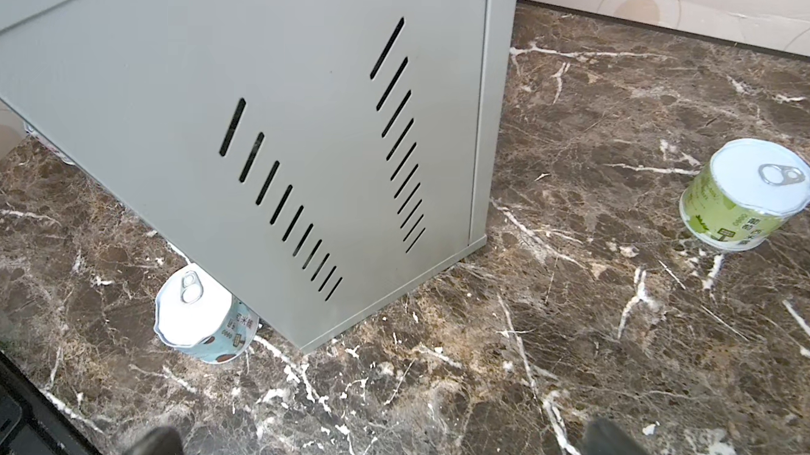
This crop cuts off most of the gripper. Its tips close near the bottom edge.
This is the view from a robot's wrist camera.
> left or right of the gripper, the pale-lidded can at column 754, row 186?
Should be right.
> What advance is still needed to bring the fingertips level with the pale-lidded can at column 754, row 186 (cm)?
Around 25.3 centimeters forward.
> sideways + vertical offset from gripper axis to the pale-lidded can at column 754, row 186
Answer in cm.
Move the gripper 31.9 centimeters right and 5.1 centimeters down.
